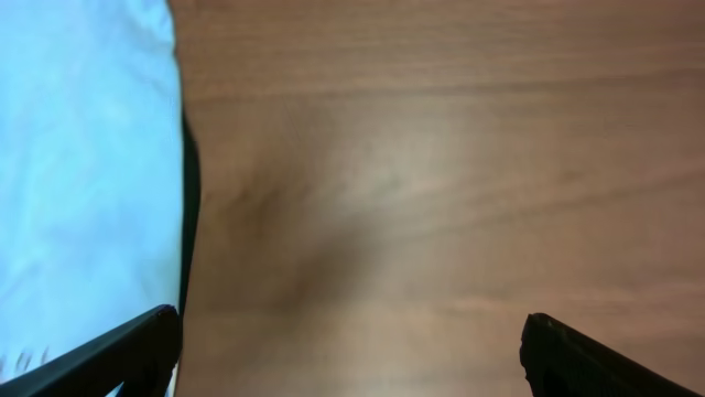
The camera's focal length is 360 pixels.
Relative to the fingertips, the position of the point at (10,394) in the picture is lower.
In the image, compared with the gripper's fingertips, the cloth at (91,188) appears higher.
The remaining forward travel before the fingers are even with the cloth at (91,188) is 21.7 centimeters.
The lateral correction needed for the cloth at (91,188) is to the left.
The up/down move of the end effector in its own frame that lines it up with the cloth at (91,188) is 5.8 centimeters down.
